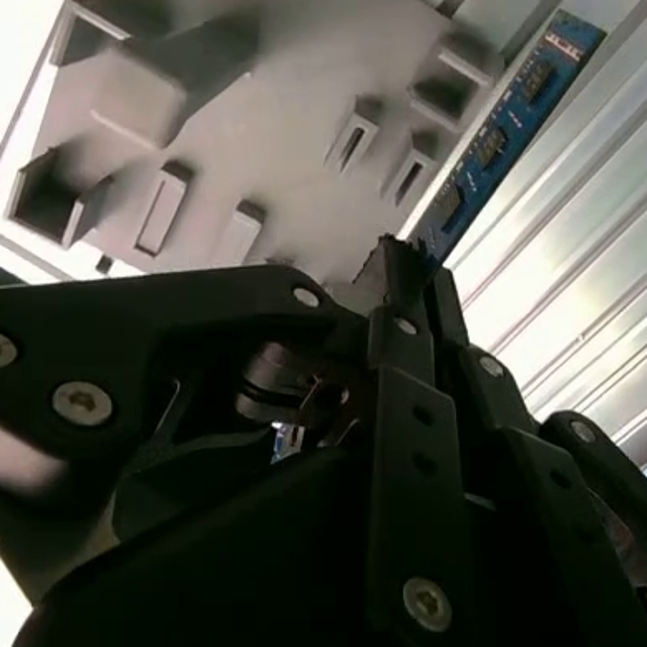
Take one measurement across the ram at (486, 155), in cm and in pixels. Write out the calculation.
True size ≈ 5.9 cm
Edges: (425, 243), (583, 20)
Apparent size = sqrt((583 - 425)^2 + (243 - 20)^2) = 273 px
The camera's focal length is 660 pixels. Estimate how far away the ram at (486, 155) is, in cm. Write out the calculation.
Depth = focal length * true size / apparent size = 660 * 5.9 / 273 = 14.3 cm
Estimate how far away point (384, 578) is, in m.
0.067
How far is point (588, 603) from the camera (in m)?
0.076
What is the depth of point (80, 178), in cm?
38.1
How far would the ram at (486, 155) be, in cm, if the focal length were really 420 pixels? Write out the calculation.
Depth = focal length * true size / apparent size = 420 * 5.9 / 273 = 9.1 cm
